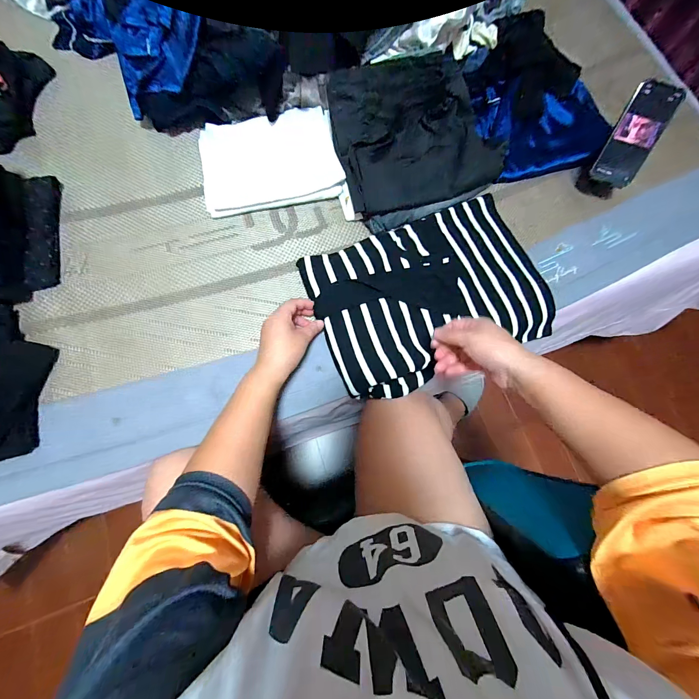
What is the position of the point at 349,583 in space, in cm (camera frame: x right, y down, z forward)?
(0.0, 25.5, 34.9)

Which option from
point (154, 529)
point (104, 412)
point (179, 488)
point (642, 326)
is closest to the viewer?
point (154, 529)

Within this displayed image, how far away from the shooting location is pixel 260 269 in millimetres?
571

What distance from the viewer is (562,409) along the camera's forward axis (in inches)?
13.41

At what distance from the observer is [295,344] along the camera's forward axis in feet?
1.52

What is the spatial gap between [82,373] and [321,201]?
1.599ft

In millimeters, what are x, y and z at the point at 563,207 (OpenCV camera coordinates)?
(412, -273, 616)

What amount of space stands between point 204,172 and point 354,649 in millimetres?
712

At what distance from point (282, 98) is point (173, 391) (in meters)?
0.59

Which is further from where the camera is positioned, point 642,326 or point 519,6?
point 642,326

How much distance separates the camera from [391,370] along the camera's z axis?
0.47 metres

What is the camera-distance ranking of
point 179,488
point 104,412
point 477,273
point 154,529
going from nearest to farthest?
point 154,529
point 179,488
point 104,412
point 477,273

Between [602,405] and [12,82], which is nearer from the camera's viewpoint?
[602,405]

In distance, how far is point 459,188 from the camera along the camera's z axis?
23.59 inches

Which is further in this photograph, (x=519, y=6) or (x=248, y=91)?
(x=519, y=6)

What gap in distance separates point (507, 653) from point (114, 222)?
0.78 m

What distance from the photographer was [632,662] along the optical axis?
0.675 ft

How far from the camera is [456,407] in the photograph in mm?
941

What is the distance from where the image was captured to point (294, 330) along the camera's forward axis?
0.47 metres

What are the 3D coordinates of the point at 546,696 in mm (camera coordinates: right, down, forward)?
(117, 207, 191)

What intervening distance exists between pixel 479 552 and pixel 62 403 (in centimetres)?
59.2

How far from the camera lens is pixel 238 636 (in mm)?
240

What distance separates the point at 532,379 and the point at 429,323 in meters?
0.19
